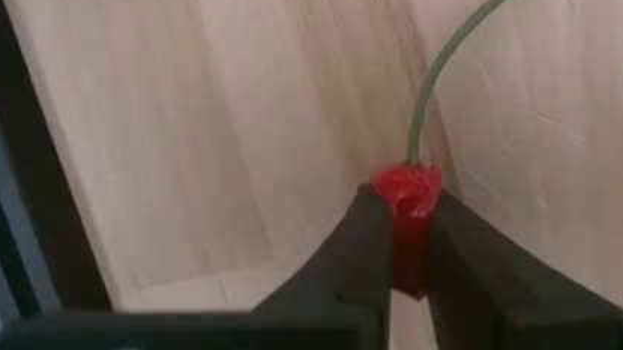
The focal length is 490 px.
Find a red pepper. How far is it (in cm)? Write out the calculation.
Pixel: (407, 184)
Opposite edges: (404, 164), (426, 283)
Apparent span = √((426 - 404)² + (283 - 164)²) = 121 px
Actual span ≈ 2.4 cm
Depth = focal length · actual span / apparent span = 490 · 2.4 / 121 = 9.7 cm
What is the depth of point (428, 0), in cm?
10.0
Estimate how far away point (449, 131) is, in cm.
10.4
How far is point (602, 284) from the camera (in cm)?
10.5
